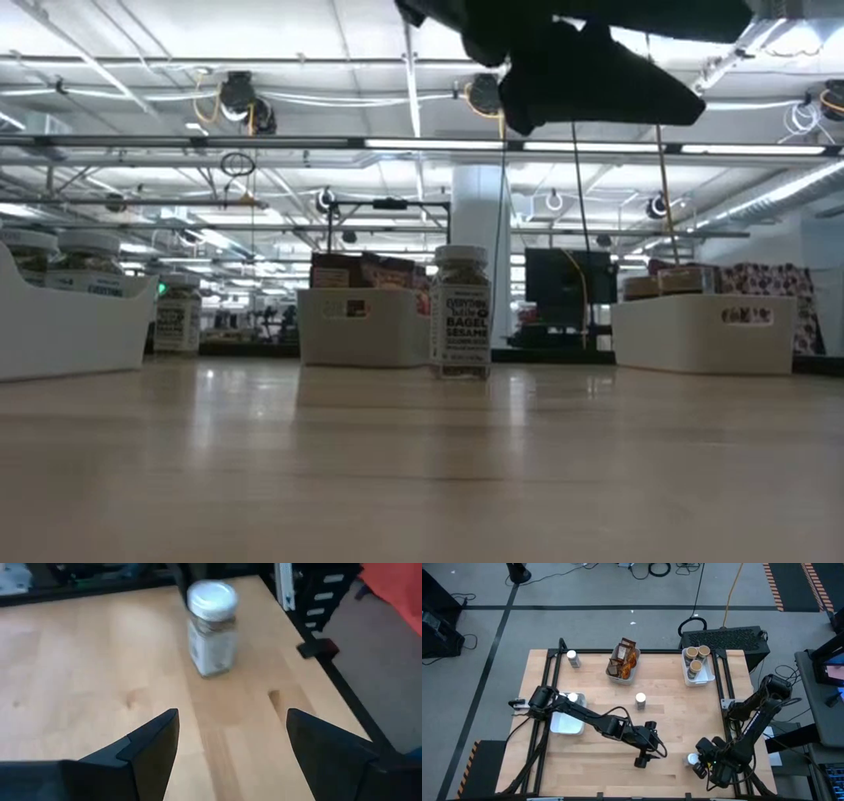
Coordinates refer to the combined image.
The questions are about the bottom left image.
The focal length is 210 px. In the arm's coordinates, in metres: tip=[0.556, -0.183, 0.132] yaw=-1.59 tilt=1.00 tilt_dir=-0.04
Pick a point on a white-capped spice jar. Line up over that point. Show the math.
White-capped spice jar: at (211, 629)
Going straight down, the gripper lands at: (218, 781)
Gap right in the picture ≈ -0.010 m
Gap up in the picture ≈ 0.122 m
Picture right, in the arm's axes = (cos(yaw), sin(yaw)) = (cos(-1.59), sin(-1.59)) = (-0.019, -1.000)
Picture up, in the arm's axes = (-sin(yaw), cos(yaw)) = (1.000, -0.019)
Move = gap right * picture right + gap up * picture up = -0.010 * (-0.019, -1.000) + 0.122 * (1.000, -0.019) = (0.122, 0.008) m
New position = tip + move = (0.556, -0.183) + (0.122, 0.008) = (0.678, -0.175) m
Length of the move = sqrt(0.122^2 + 0.008^2) = 0.122 m
Lined up to begin with (within 0.02 m)? 0.122 >= 0.02, so no
